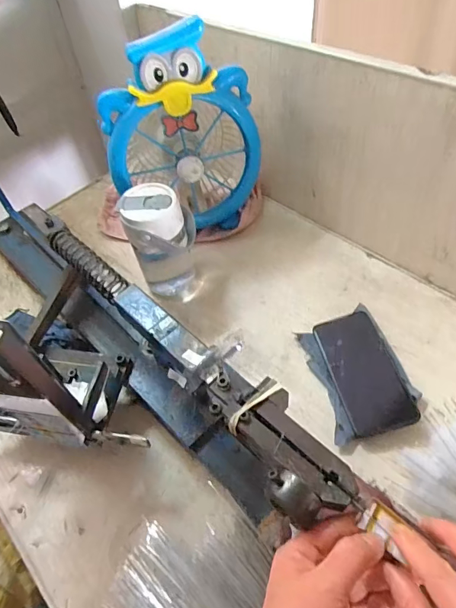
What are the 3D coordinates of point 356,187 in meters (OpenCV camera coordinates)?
(0.191, -0.173, 0.612)

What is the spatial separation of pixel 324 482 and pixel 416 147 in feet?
1.361

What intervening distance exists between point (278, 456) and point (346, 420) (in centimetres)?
19.5

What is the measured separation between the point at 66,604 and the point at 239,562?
0.180 metres

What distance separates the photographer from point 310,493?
0.303 m

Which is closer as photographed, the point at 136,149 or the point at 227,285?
the point at 227,285

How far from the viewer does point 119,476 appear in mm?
481

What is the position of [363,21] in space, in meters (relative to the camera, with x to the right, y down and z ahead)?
(0.521, -1.082, 1.580)

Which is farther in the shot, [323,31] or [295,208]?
[323,31]

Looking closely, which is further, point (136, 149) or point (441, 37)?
point (441, 37)

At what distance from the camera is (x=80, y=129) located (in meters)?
1.142

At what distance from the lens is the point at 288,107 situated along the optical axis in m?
0.608

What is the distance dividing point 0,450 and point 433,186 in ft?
2.098

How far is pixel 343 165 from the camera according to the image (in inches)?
23.70

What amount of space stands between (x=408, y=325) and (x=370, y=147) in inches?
9.68

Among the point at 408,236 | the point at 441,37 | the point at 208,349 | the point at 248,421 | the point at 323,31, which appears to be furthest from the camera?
the point at 441,37

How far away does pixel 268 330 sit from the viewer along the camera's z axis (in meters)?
0.576

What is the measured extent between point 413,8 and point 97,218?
171.0cm

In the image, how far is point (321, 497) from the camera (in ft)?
0.989

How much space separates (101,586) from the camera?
0.416 metres

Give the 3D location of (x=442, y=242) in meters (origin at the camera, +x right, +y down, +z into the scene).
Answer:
(0.294, -0.085, 0.565)

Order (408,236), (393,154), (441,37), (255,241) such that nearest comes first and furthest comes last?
(393,154) → (408,236) → (255,241) → (441,37)

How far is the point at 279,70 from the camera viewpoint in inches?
23.00
